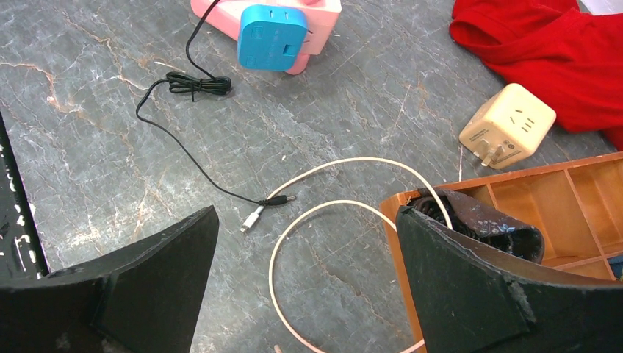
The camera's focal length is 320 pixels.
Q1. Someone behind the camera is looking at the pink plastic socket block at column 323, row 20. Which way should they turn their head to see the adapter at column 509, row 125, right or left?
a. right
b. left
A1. a

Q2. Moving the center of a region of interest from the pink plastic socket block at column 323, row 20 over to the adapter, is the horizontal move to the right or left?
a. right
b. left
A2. a

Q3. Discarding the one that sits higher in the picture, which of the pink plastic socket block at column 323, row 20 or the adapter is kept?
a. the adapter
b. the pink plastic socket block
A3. a

